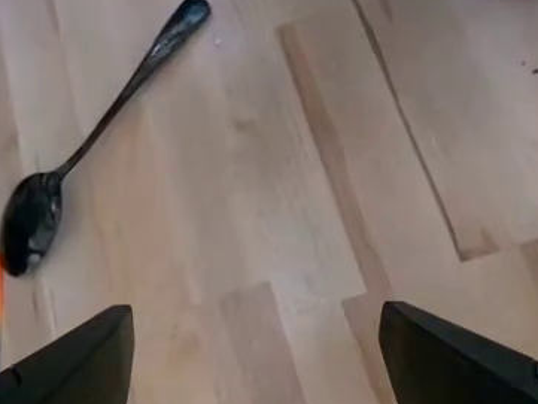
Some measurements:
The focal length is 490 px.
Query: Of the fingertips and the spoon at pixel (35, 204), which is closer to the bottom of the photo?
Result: the fingertips
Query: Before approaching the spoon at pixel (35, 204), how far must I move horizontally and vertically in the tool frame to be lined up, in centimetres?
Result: left by 12.2 centimetres; down by 2.2 centimetres
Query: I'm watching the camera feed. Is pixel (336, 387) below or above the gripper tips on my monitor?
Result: below
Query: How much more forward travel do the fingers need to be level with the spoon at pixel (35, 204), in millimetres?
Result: about 182 millimetres
